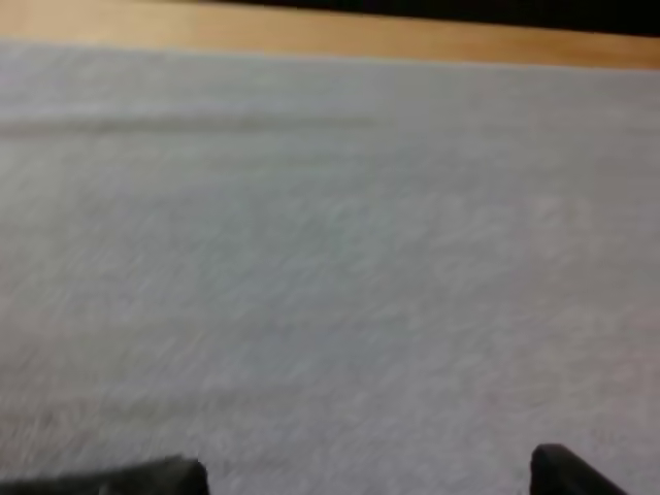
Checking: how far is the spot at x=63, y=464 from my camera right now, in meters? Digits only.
0.307
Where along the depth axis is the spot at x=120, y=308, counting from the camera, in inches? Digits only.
13.7
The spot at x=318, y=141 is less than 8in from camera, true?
nope
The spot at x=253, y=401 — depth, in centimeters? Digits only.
34.7
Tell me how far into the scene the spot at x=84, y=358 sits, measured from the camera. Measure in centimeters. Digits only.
33.3
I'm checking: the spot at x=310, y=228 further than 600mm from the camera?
nope
